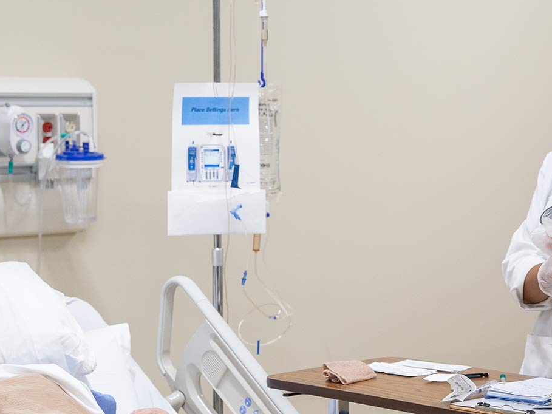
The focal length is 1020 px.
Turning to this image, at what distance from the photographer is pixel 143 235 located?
123 inches

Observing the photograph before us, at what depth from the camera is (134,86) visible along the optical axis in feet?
10.1

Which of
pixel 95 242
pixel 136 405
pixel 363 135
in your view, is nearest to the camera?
pixel 136 405

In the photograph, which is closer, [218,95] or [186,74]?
[218,95]

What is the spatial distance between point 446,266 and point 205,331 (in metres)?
1.55

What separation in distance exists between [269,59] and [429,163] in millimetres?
792

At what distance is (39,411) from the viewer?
1.98m

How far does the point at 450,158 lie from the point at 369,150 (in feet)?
1.30

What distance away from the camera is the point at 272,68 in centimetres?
336

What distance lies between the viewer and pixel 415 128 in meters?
3.73

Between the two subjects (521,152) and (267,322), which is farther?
(521,152)

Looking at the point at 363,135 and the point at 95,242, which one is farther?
the point at 363,135

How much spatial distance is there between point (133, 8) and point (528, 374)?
5.32 feet

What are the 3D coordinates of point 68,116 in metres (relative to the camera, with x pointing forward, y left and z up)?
(2.88, 0.58, 0.25)

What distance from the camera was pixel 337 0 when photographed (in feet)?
11.5

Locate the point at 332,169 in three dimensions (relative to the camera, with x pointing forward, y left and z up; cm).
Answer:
(351, -19, 13)

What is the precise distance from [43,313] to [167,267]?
771 millimetres

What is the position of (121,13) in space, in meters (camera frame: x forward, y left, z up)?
(3.05, 0.46, 0.57)

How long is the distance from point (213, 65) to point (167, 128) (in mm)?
326

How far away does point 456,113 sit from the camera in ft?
12.6

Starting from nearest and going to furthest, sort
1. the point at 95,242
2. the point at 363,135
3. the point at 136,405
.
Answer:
the point at 136,405
the point at 95,242
the point at 363,135

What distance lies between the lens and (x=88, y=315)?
2730mm

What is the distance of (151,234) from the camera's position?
10.3 ft
